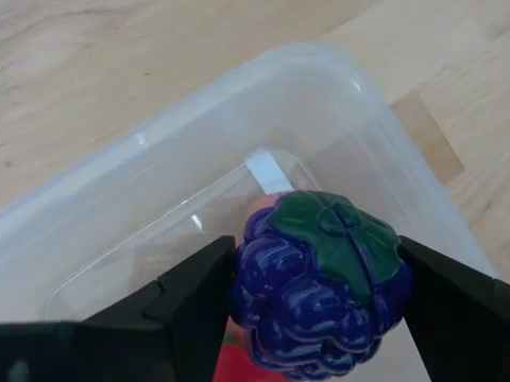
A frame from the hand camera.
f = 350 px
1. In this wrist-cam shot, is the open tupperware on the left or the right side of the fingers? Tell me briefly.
To reach the open tupperware, the hand has to go left.
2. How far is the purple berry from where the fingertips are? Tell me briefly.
The distance from the fingertips to the purple berry is 1.3 inches.
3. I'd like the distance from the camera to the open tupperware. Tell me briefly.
From the lens, the open tupperware is about 5.7 inches away.
